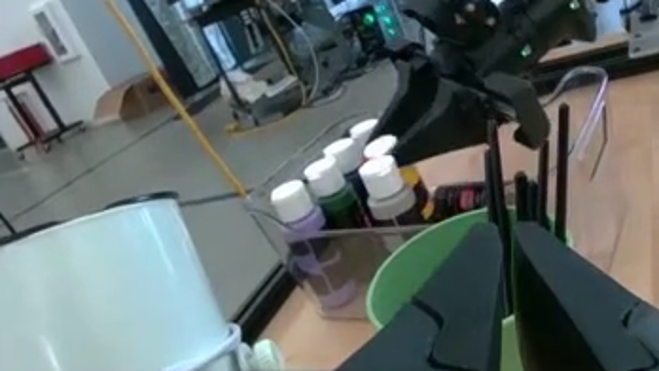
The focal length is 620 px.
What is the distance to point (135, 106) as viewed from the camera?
6.018m

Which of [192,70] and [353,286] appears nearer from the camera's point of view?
[353,286]

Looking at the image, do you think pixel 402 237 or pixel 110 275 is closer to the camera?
pixel 110 275

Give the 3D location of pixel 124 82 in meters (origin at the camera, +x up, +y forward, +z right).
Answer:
(0.983, 6.122, -1.884)

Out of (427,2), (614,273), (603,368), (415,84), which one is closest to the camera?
(603,368)

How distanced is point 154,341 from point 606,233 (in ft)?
0.989

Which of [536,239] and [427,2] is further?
[427,2]

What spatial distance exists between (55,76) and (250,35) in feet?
7.251

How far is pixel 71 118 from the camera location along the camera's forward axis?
6180 mm

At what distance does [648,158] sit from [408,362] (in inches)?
19.66

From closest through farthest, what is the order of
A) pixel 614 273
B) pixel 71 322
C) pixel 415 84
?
pixel 71 322
pixel 614 273
pixel 415 84

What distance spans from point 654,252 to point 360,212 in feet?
0.722

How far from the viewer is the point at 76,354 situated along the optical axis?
0.238 metres

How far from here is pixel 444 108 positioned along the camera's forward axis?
17.30 inches

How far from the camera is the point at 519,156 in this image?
578mm

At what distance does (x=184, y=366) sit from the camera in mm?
246

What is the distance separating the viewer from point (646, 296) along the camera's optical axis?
352mm

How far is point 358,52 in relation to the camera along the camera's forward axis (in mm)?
4937

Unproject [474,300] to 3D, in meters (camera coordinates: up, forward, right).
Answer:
(-0.014, 0.074, 0.018)

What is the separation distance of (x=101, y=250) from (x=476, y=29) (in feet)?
0.988

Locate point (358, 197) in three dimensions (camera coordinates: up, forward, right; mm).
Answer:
(-9, 500, 26)

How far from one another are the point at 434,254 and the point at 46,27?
21.012 feet

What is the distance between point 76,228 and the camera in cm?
24.1
